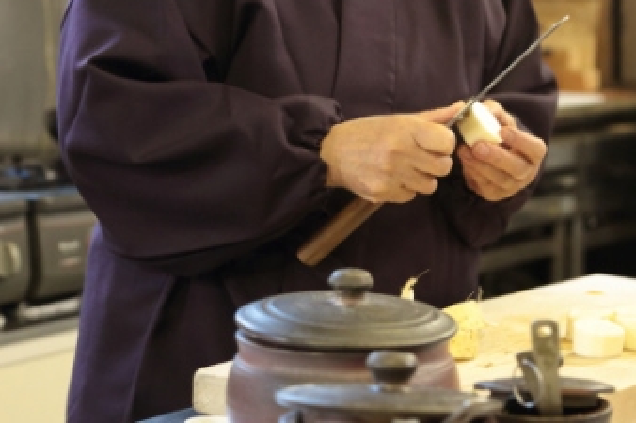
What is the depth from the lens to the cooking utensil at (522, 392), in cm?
112.4
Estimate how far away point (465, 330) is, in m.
1.600
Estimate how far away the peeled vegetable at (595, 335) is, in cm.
160.7
